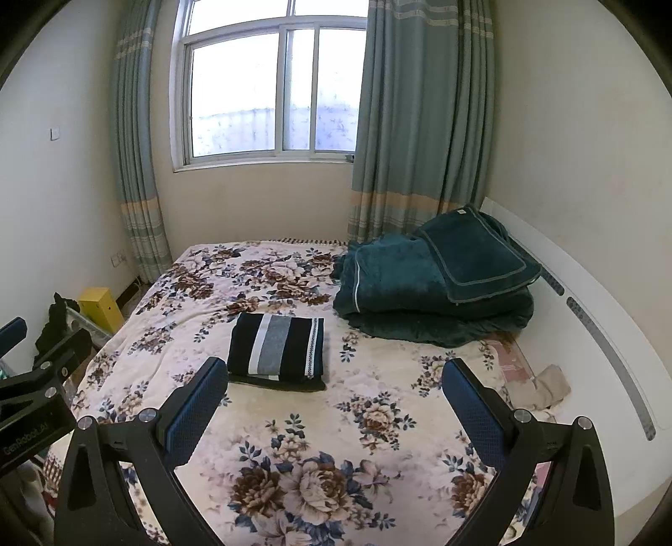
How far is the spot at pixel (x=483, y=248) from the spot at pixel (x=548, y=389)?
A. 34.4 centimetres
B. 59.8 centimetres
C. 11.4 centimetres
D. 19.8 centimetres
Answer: B
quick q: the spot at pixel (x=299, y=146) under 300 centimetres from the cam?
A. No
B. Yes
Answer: B
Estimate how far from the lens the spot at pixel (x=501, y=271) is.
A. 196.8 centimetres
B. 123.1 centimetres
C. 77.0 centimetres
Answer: C
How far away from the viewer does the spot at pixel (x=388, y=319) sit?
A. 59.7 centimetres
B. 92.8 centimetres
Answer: B
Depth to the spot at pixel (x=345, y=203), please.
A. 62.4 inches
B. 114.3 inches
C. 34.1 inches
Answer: A
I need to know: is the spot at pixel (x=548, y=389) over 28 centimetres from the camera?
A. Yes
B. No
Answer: A
